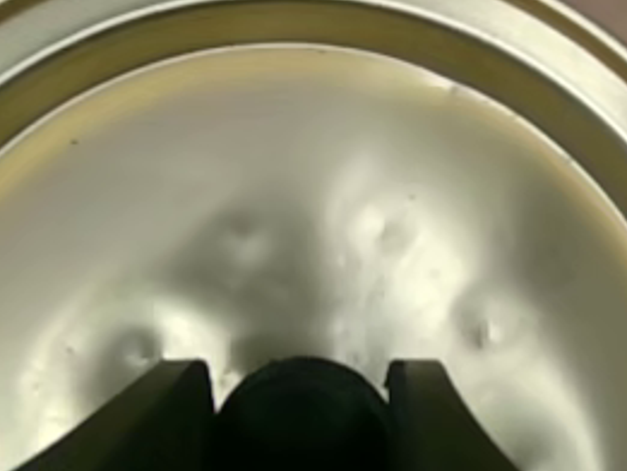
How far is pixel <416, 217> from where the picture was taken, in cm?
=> 16.4 cm
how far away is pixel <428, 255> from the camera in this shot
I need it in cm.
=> 16.3 cm
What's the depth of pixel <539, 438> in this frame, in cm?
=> 15.8 cm
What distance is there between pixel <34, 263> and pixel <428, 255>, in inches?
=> 2.6 in
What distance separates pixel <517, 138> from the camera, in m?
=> 0.165 m
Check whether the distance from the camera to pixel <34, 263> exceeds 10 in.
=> no
